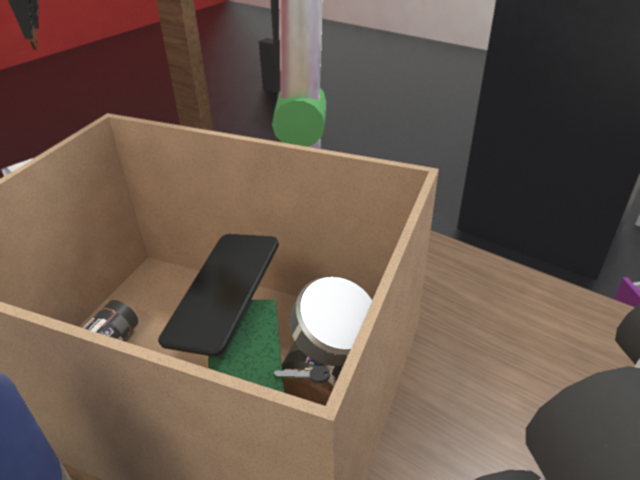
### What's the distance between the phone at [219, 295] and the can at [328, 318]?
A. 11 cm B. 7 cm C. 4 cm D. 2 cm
A.

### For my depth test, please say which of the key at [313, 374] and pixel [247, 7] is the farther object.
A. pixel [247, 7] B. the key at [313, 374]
A.

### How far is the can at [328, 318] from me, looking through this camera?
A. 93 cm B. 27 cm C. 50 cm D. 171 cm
C.

